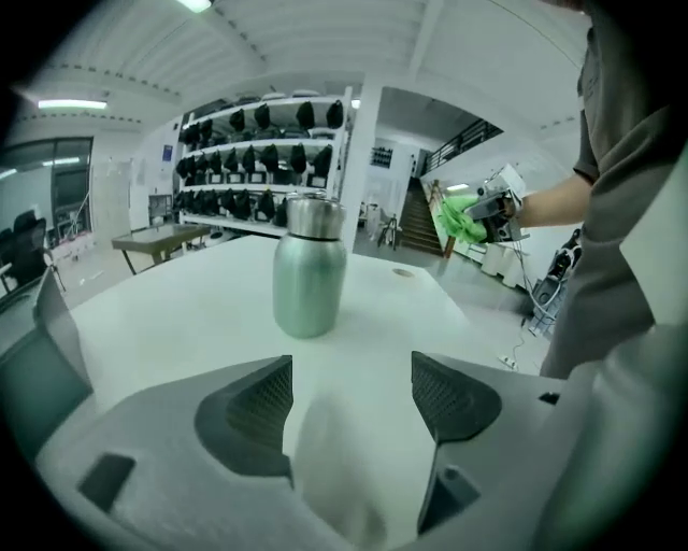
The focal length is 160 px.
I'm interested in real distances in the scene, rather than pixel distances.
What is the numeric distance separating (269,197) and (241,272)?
1351 mm

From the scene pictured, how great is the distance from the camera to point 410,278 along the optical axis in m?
0.390

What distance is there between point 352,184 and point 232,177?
1.346m

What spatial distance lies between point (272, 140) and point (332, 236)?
1690mm

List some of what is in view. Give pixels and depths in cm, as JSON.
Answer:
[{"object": "container", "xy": [307, 265], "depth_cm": 13.9}]

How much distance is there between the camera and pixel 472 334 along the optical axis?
0.710 ft

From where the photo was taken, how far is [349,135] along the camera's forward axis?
4.973ft

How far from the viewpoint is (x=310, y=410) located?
0.099m

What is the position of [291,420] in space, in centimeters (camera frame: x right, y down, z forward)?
(-4.2, 10.3, 8.9)

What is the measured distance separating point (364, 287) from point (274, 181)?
5.568 ft

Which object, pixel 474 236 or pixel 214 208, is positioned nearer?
pixel 474 236

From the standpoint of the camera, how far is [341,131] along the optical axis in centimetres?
110.1

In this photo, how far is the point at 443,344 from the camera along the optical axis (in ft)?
0.626

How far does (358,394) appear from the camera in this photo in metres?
0.119

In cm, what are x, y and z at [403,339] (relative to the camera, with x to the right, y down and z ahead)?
(6.7, 8.0, 19.1)

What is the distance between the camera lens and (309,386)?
0.384ft

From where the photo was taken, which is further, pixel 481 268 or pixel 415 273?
pixel 481 268

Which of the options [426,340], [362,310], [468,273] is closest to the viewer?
[426,340]
